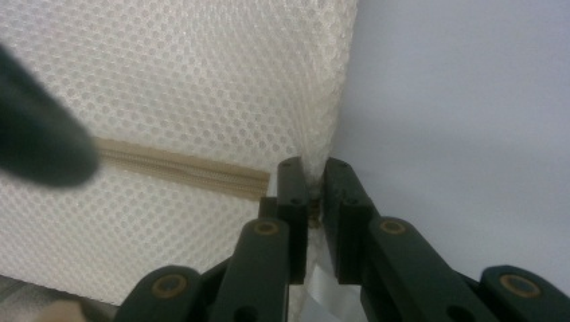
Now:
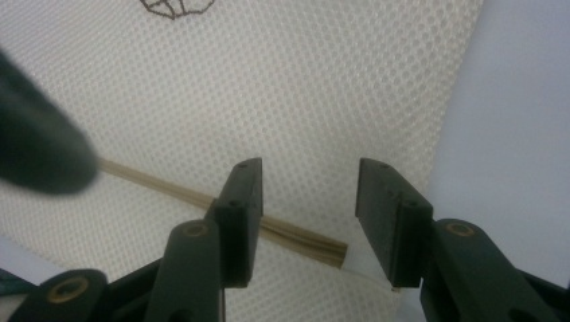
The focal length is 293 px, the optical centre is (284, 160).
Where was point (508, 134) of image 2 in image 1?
[465, 16]
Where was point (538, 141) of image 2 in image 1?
[499, 20]
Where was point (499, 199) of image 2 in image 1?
[456, 96]
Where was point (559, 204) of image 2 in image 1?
[522, 94]
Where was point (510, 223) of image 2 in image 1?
[469, 122]
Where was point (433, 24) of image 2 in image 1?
out of view
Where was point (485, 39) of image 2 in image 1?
out of view
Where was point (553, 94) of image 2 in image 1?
out of view
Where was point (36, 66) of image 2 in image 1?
out of view
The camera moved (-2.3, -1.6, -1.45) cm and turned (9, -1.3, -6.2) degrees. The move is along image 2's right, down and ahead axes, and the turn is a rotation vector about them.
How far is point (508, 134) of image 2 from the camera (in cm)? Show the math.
Same point in image 1: (465, 16)
Lens distortion: small
Without the rotation = (465, 16) rotated by (-9, 1.3, 6.2) degrees = (475, 87)
Disparity in y = 87 - 134 = -47 px
Pixels from centre = 87 - 160 = -73 px
Depth = (focal length · move down - pixels from centre · move ahead) / disparity = (293 · (-1.6) - (-73) · (-1.45)) / (-47) = (-468.8 - 105.85) / (-47) = -574.65 / (-47) = 12.2 cm
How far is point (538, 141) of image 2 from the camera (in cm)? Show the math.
Same point in image 1: (499, 20)
Lens distortion: small
Without the rotation = (499, 20) rotated by (-9, 1.3, 6.2) degrees = (508, 94)
Disparity in y = 94 - 141 = -47 px
Pixels from centre = 94 - 160 = -66 px
Depth = (focal length · move down - pixels from centre · move ahead) / disparity = (293 · (-1.6) - (-66) · (-1.45)) / (-47) = (-468.8 - 95.7) / (-47) = -564.5 / (-47) = 12.0 cm
